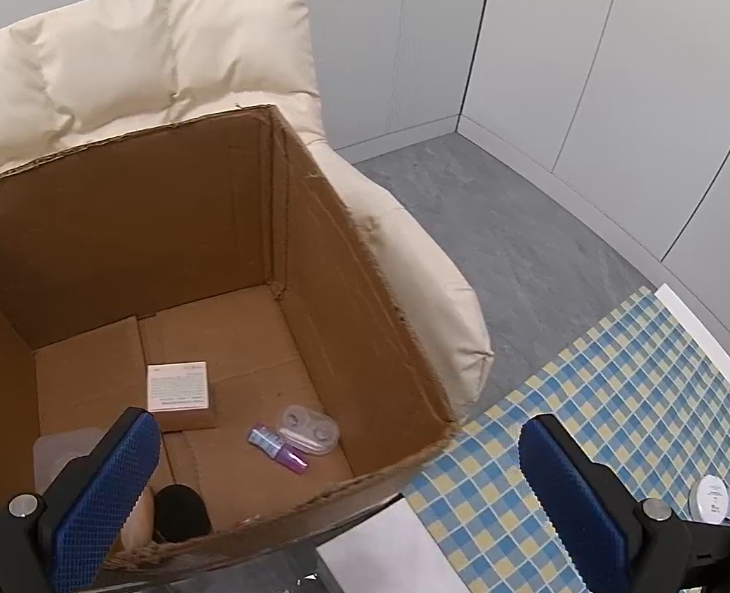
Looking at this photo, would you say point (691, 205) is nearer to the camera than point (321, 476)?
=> No
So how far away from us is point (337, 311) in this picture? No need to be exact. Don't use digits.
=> Thirty-one centimetres
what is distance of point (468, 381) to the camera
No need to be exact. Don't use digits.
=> Thirty-five centimetres
